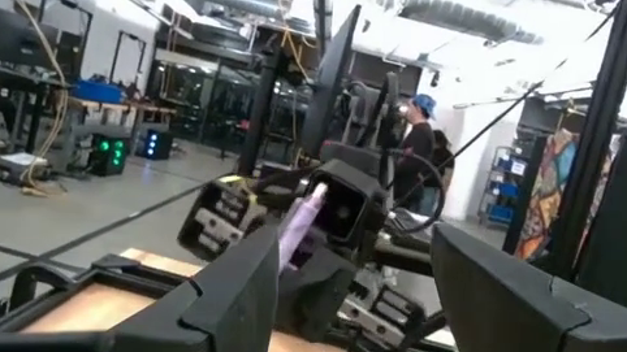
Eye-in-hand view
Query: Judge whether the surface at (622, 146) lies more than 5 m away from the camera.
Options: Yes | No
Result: No
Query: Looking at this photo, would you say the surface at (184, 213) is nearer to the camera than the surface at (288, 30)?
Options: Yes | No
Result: Yes
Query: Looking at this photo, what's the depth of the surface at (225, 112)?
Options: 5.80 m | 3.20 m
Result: 5.80 m
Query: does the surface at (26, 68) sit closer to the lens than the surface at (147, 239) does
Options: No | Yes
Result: No
